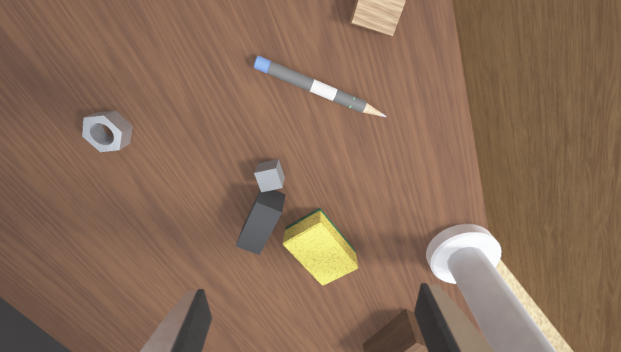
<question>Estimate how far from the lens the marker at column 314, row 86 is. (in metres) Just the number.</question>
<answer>0.283</answer>
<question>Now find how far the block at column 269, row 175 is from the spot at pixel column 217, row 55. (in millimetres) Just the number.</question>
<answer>132</answer>
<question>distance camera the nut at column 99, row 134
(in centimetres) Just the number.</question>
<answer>31.4</answer>
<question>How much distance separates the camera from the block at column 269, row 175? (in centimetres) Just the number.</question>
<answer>31.6</answer>
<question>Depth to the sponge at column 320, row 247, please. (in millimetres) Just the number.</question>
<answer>350</answer>
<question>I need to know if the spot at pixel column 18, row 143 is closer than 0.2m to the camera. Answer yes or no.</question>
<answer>No.</answer>
